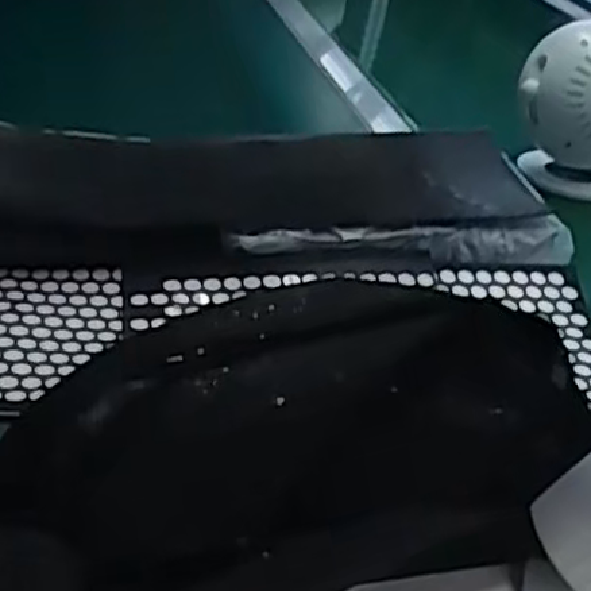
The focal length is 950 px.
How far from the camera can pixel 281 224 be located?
1.853ft

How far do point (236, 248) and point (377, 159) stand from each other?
150 mm

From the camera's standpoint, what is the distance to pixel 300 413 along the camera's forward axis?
1.183 ft

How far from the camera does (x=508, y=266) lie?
0.576m

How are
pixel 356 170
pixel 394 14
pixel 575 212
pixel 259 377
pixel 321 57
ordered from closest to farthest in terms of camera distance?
pixel 259 377 < pixel 356 170 < pixel 575 212 < pixel 321 57 < pixel 394 14

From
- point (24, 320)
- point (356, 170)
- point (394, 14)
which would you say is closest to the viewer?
point (24, 320)

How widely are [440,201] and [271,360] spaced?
11.99 inches

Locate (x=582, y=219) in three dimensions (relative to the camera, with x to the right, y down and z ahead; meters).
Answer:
(0.242, -0.064, 0.803)

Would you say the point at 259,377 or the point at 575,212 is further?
the point at 575,212

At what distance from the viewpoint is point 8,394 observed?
1.516 feet

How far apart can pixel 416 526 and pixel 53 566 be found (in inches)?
5.37

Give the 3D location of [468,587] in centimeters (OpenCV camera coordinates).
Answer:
(7.1, 12.0, 38.7)

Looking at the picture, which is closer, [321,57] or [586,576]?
[586,576]

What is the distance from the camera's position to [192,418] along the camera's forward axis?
0.351 meters

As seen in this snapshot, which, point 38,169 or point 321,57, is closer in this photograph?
point 38,169

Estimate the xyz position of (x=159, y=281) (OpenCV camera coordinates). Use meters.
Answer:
(-0.077, -0.008, 0.542)

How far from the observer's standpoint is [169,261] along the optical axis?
543 millimetres

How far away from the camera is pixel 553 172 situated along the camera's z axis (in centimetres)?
79.7

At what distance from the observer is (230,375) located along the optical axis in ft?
1.161

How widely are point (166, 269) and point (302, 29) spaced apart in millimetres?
1088

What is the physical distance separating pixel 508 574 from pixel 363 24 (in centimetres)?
180.8

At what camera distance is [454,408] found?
37.6cm

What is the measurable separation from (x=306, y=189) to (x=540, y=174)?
9.96 inches
